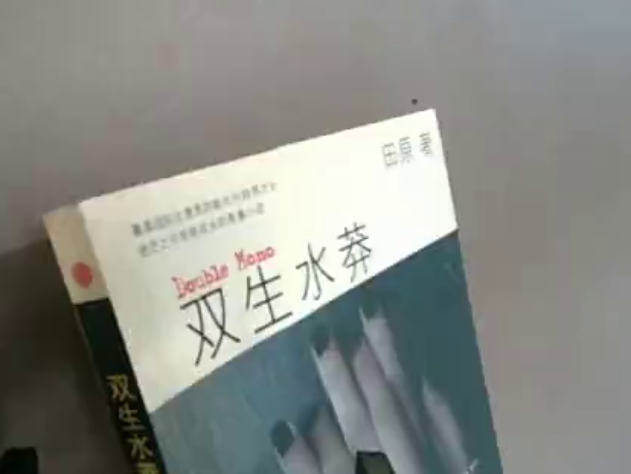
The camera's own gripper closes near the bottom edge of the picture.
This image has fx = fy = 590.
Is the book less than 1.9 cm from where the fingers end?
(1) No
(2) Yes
(1)

